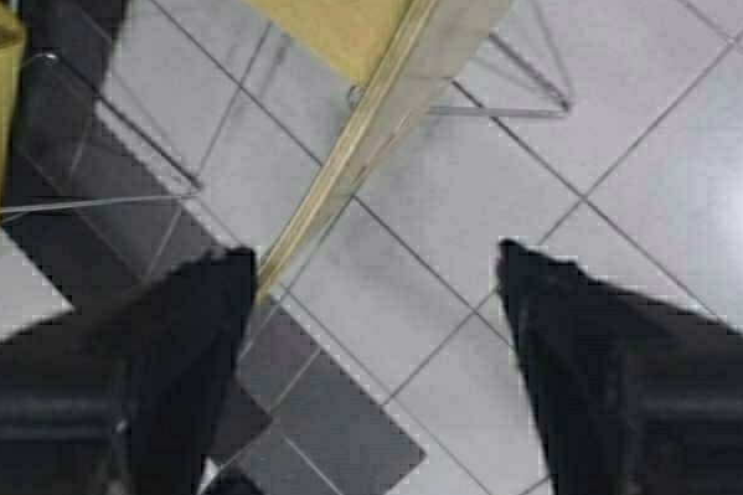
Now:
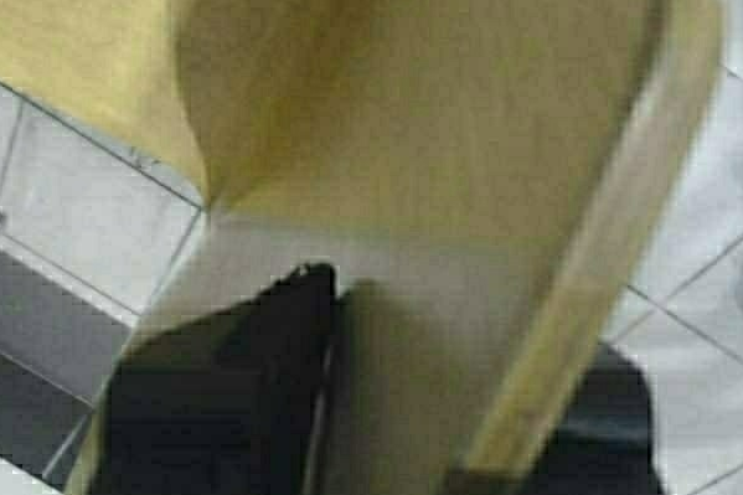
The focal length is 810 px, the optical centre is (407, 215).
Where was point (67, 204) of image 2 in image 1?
[264, 162]
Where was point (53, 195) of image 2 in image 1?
[255, 153]
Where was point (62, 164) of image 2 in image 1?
[267, 127]
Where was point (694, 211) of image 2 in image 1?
out of view
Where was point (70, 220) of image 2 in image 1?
[263, 176]
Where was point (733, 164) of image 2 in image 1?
out of view
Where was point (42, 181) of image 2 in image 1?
[250, 140]
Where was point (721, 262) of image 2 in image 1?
out of view
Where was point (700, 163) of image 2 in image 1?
out of view
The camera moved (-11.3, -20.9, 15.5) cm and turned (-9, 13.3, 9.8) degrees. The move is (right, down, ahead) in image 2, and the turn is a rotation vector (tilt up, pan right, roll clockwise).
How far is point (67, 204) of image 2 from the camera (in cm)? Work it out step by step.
Same point in image 1: (264, 162)
Lens distortion: small
Corrected for the turn = (264, 162) rotated by (9, -13.3, -9.8) degrees = (34, 68)
Shift in y = 68 - 204 = -136 px
Pixels from centre = 68 - 215 = -147 px
Depth = (focal length * move down - pixels from centre * move ahead) / shift = (810 * (-20.9) - (-147) * 15.5) / (-136) = (-16929 - (-2278.5)) / (-136) = -14650.5 / (-136) = 107.7 cm
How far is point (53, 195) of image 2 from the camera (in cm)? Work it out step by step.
Same point in image 1: (255, 153)
Lens distortion: small
Corrected for the turn = (255, 153) rotated by (9, -13.3, -9.8) degrees = (21, 60)
Shift in y = 60 - 195 = -135 px
Pixels from centre = 60 - 215 = -155 px
Depth = (focal length * move down - pixels from centre * move ahead) / shift = (810 * (-20.9) - (-155) * 15.5) / (-135) = (-16929 - (-2402.5)) / (-135) = -14526.5 / (-135) = 107.6 cm
